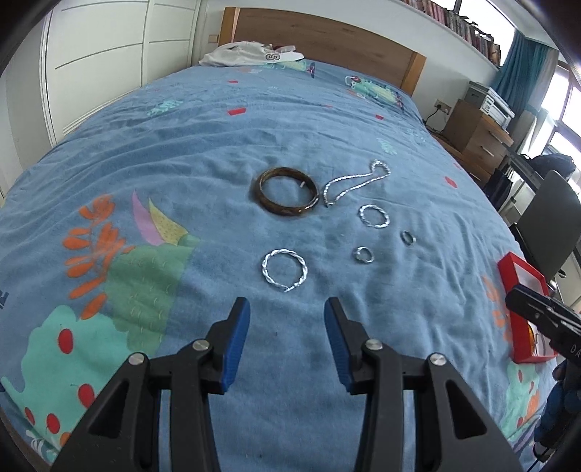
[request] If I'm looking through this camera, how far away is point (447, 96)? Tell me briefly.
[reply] 47.4 inches.
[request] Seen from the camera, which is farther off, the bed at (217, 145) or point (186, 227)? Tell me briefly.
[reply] The bed at (217, 145) is deeper.
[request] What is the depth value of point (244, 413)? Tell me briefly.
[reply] Around 4.6 inches.
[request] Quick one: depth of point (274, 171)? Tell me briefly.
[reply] Approximately 10.4 inches.
